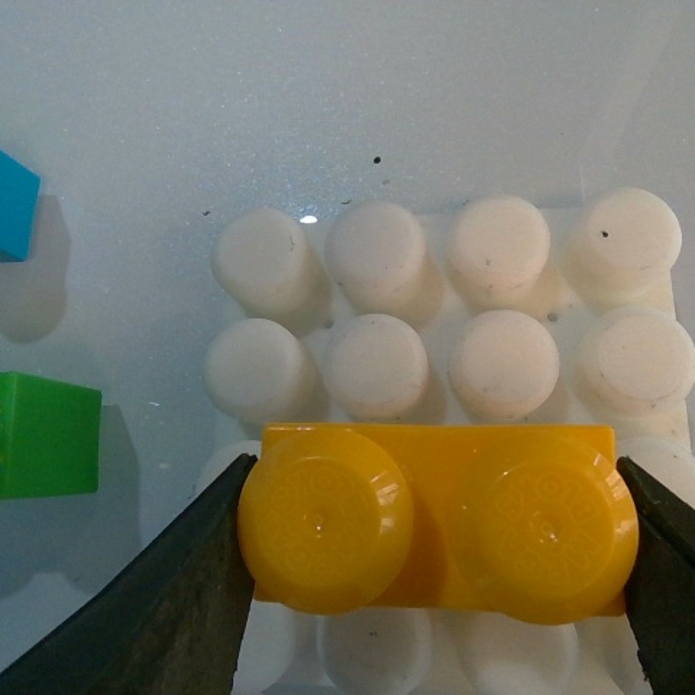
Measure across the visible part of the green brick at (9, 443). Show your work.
Actual size ≈ 3.0 cm
Edge pixels: (9, 372), (9, 498)
Apparent size = 498 − 372 = 126 px
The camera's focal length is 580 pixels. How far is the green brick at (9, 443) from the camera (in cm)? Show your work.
Depth = focal length × actual size / apparent size = 580 × 3.0 / 126 = 13.8 cm
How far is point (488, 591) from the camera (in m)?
0.078
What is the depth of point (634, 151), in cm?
17.1
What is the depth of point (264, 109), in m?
0.191
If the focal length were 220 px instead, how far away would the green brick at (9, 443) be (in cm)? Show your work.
Depth = focal length × actual size / apparent size = 220 × 3.0 / 126 = 5.2 cm
